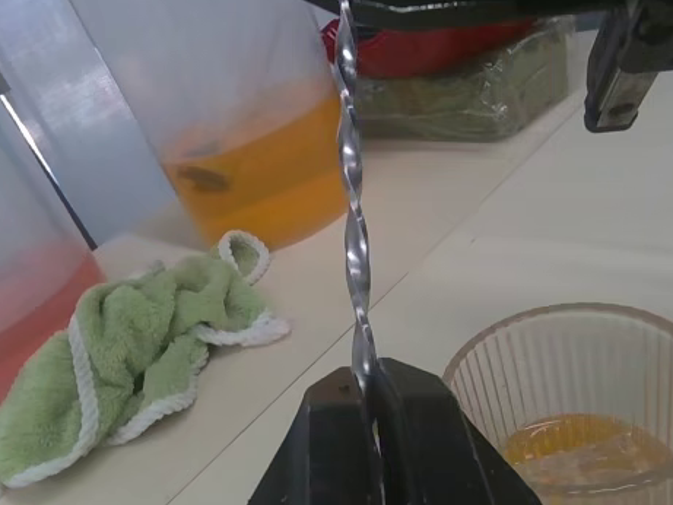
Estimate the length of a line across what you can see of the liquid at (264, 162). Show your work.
Actual size ≈ 10.6 cm
Endpoints: (241, 114), (301, 237)
Size in pixels = √((301 − 241)² + (237 − 114)²) = 137 px
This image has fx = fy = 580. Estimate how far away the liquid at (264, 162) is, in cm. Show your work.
Depth = focal length × actual size ÷ size in pixels = 580 × 10.6 ÷ 137 = 44.9 cm
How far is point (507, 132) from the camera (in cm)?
49.5
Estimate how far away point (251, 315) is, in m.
0.384
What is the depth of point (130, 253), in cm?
58.3
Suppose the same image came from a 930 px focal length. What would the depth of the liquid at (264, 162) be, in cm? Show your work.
Depth = focal length × actual size ÷ size in pixels = 930 × 10.6 ÷ 137 = 72.0 cm
